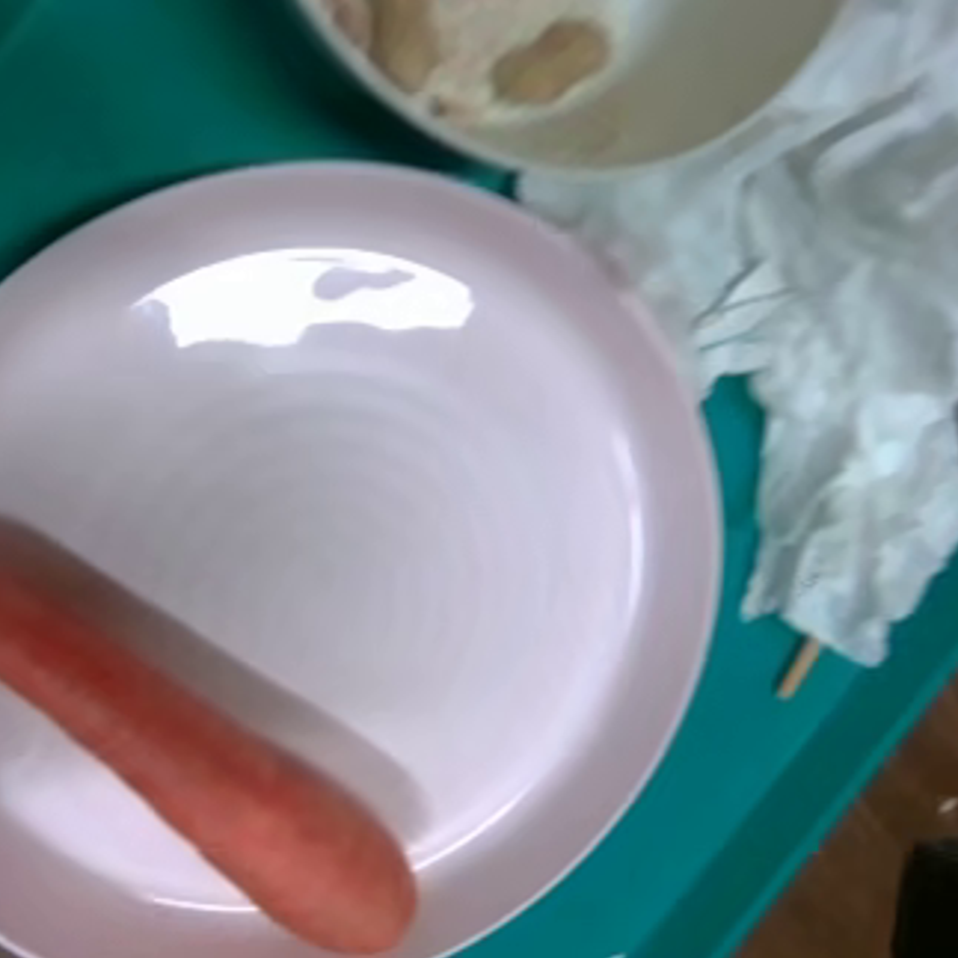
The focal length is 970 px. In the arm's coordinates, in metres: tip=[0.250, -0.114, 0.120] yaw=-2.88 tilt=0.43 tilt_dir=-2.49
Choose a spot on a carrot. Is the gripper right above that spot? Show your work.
Carrot: pixel (292, 837)
Where the gripper would land: (210, 530)
Error right in the image ≈ 0.009 m
Error up in the image ≈ -0.062 m
Image right, in the arm's axes = (cos(yaw), sin(yaw)) = (cos(-2.88), sin(-2.88)) = (-0.966, -0.259)
Image up, in the arm's axes = (-sin(yaw), cos(yaw)) = (0.259, -0.966)
Move = error right × image right + error up × image up = 0.009 × (-0.966, -0.259) + (-0.062) × (0.259, -0.966) = (-0.025, 0.058) m
New position = tip + move = (0.250, -0.114) + (-0.025, 0.058) = (0.225, -0.056) m
Distance to move = √((-0.025)² + 0.058²) = 0.063 m
Lined up (within 0.02 m)? 0.063 ≥ 0.02, so no
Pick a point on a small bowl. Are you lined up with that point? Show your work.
Small bowl: pixel (707, 51)
Where the gripper would land: (210, 530)
Error right in the image ≈ 0.095 m
Error up in the image ≈ 0.096 m
Image right, in the arm's axes = (cos(yaw), sin(yaw)) = (cos(-2.88), sin(-2.88)) = (-0.966, -0.259)
Image up, in the arm's axes = (-sin(yaw), cos(yaw)) = (0.259, -0.966)
Move = error right × image right + error up × image up = 0.095 × (-0.966, -0.259) + 0.096 × (0.259, -0.966) = (-0.067, -0.117) m
New position = tip + move = (0.250, -0.114) + (-0.067, -0.117) = (0.183, -0.231) m
Distance to move = √((-0.067)² + (-0.117)²) = 0.135 m
Lined up (within 0.02 m)? 0.135 ≥ 0.02, so no
